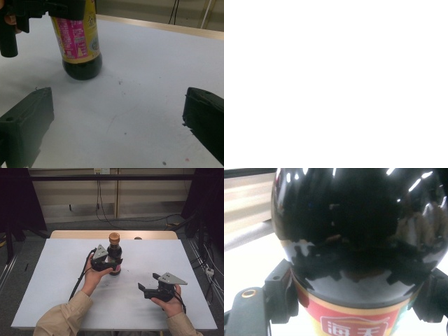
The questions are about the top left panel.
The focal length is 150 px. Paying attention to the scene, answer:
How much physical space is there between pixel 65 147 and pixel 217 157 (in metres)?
0.13

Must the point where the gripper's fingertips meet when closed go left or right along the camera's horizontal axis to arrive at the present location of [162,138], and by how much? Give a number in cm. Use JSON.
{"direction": "right", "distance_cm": 5.0}

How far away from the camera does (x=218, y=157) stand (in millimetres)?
74

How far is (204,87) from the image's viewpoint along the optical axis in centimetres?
21.6

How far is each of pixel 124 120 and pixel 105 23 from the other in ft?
1.09

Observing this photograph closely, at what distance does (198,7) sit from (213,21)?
0.540ft

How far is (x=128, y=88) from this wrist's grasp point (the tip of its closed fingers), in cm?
11.3

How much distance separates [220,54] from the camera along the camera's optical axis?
0.915 ft

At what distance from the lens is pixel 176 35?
0.35 m

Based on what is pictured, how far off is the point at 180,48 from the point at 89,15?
198 millimetres

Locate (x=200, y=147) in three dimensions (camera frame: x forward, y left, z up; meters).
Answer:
(0.154, -0.087, -0.062)

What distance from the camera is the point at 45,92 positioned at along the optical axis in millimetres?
82

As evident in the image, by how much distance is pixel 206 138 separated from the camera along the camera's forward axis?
0.08m

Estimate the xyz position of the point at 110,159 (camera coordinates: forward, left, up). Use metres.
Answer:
(0.147, 0.002, -0.074)

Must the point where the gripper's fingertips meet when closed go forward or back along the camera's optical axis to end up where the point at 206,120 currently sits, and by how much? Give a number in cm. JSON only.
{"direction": "back", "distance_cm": 3.3}

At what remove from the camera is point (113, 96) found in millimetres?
212

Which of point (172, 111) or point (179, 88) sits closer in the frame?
point (172, 111)

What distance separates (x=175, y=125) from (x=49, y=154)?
5.49 inches

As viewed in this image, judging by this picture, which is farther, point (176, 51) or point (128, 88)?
point (176, 51)

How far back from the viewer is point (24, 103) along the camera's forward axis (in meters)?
0.07

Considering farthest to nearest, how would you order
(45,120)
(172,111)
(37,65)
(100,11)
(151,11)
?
(100,11) → (151,11) → (37,65) → (172,111) → (45,120)

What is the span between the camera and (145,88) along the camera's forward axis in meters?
0.22

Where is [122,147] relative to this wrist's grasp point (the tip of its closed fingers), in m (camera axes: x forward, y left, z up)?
(0.044, -0.008, -0.059)

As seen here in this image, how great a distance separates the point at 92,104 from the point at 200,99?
0.14 metres

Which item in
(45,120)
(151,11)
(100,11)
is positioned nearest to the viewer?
(45,120)

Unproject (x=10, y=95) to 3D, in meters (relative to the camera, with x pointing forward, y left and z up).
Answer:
(0.224, 0.156, -0.018)
